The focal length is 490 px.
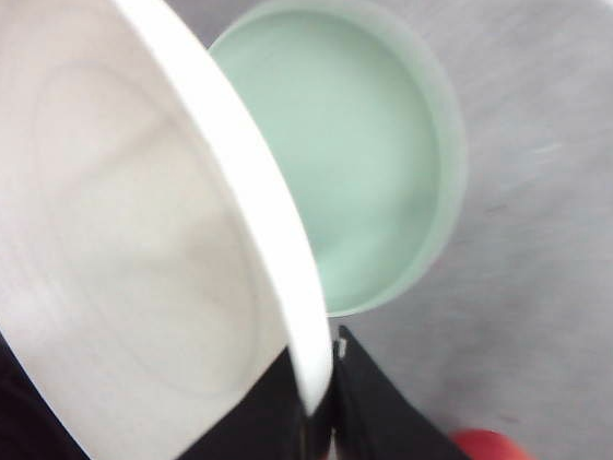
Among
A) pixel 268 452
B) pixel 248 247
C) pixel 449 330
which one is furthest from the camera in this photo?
pixel 449 330

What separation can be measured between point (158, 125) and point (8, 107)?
0.244 ft

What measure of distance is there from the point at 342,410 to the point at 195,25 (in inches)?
17.67

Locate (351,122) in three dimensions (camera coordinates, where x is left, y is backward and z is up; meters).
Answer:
(-0.029, -0.318, 0.069)

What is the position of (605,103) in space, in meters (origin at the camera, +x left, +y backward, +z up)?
(-0.333, -0.544, 0.141)

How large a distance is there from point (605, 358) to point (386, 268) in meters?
0.237

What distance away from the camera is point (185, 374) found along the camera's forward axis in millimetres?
177

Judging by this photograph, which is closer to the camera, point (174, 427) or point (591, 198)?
point (174, 427)

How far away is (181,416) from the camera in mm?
183

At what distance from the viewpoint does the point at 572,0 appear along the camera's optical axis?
0.605 m

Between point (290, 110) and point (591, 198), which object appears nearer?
point (290, 110)

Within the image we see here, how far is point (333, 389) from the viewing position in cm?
10.6

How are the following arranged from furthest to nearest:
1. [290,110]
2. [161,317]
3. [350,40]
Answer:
1. [290,110]
2. [350,40]
3. [161,317]

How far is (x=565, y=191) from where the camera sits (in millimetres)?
481

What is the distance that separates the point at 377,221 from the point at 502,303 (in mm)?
163

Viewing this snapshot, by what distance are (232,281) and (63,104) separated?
0.243 feet

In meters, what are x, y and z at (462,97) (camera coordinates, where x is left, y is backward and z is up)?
(-0.160, -0.505, 0.136)

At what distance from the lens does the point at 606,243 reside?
1.529 ft

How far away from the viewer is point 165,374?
0.611ft

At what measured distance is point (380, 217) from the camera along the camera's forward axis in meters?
0.328

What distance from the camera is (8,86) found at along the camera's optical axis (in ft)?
0.533

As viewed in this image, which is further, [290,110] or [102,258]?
[290,110]

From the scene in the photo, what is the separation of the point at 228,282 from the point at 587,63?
1.916 feet
